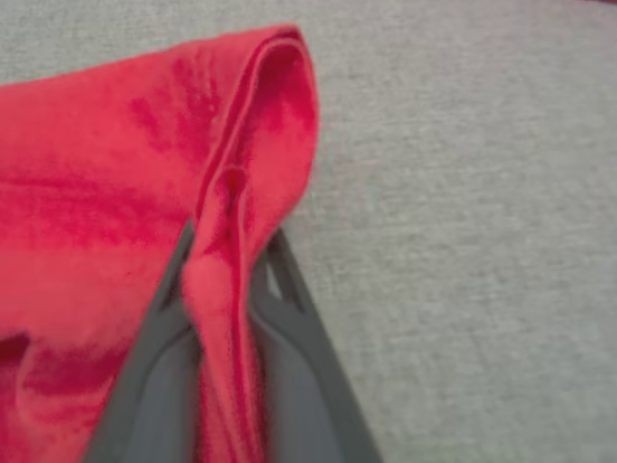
(1) Please estimate how far the spot at pixel (467, 244) lies from the spot at pixel (340, 91).
a. 13.0 centimetres
b. 6.1 centimetres
Solution: b. 6.1 centimetres
(2) the depth at the spot at pixel (81, 121)?
a. 19.7 centimetres
b. 12.7 centimetres
Solution: b. 12.7 centimetres
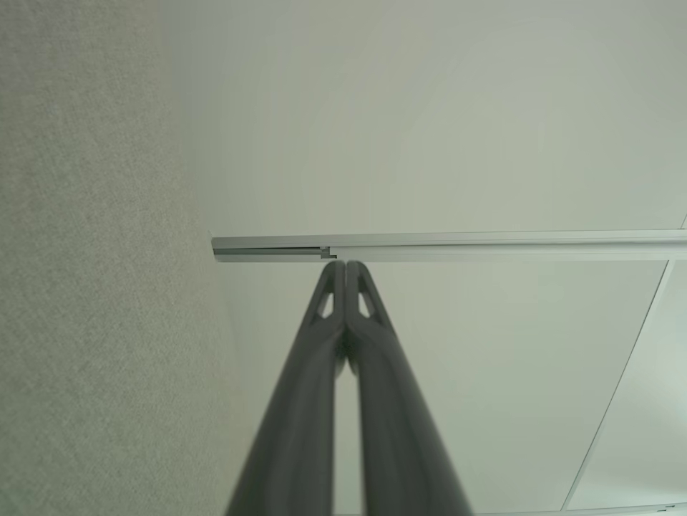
(3) Please estimate how far the spot at pixel (617, 297) lies from the spot at pixel (523, 315).
a. 16.6 centimetres
b. 32.8 centimetres
c. 23.3 centimetres
Solution: c. 23.3 centimetres
(4) the depth at the spot at pixel (549, 197)?
a. 206.4 centimetres
b. 120.6 centimetres
c. 70.5 centimetres
Solution: c. 70.5 centimetres
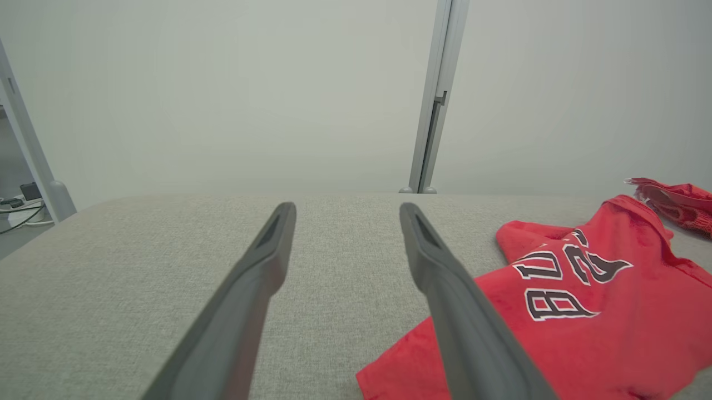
(5) Please estimate how far the spot at pixel (74, 73) lies from the spot at pixel (505, 278).
a. 53.7 centimetres
b. 30.4 centimetres
c. 94.8 centimetres
Solution: c. 94.8 centimetres
(6) the depth at the spot at pixel (505, 278)?
a. 35.3 centimetres
b. 21.6 centimetres
Solution: b. 21.6 centimetres
